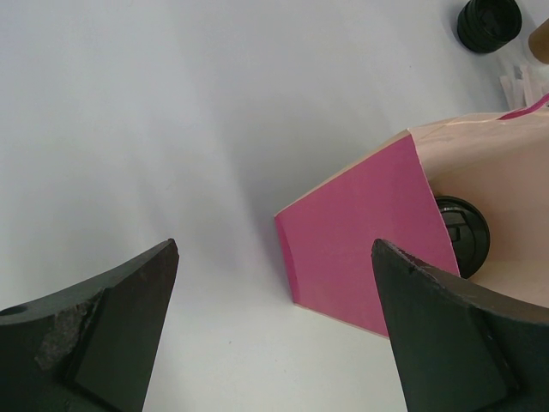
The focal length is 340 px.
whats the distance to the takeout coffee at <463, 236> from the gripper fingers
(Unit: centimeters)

Something like 24.8 centimeters.

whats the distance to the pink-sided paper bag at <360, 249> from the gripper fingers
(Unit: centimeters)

Something like 9.0 centimeters.

